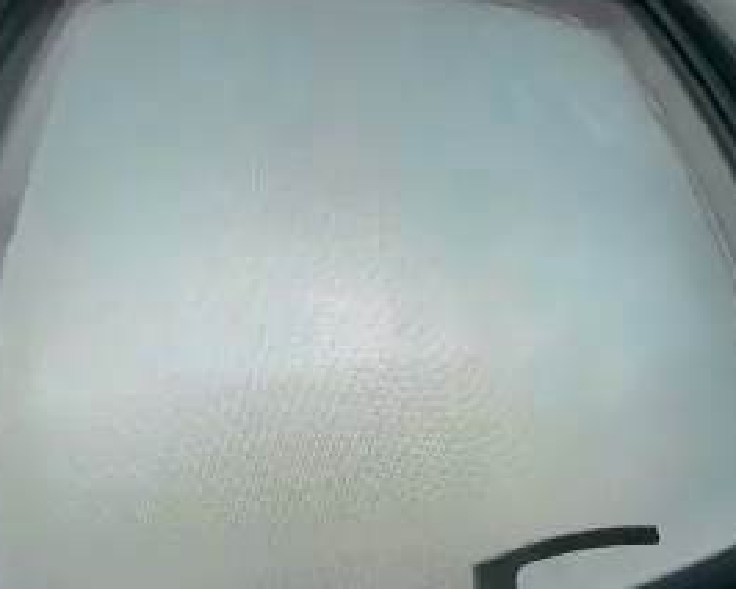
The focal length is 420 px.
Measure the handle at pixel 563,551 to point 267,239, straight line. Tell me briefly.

Straight-line distance, the handle at pixel 563,551 to point 267,239: 30.6 cm.

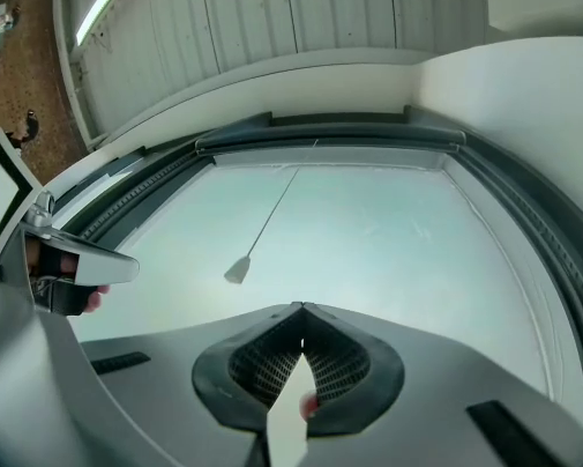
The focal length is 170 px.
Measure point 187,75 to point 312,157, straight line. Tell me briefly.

Straight-line distance, point 187,75 to point 312,157: 184.8 cm.

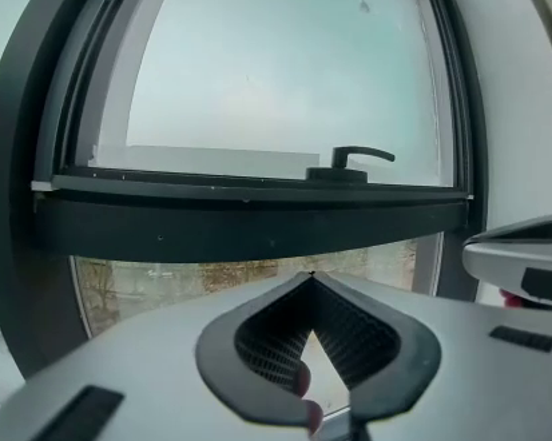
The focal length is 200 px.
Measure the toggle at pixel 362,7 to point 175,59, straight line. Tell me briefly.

Straight-line distance, the toggle at pixel 362,7 to point 175,59: 47.3 cm.

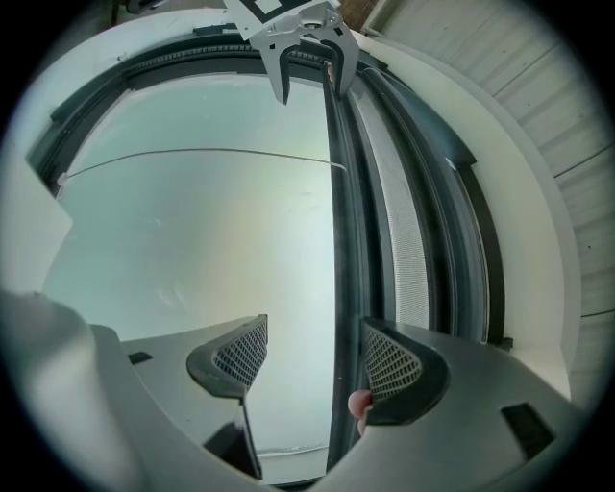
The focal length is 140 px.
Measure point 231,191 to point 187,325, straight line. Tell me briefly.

Straight-line distance, point 231,191 to point 187,325: 15.8 cm.

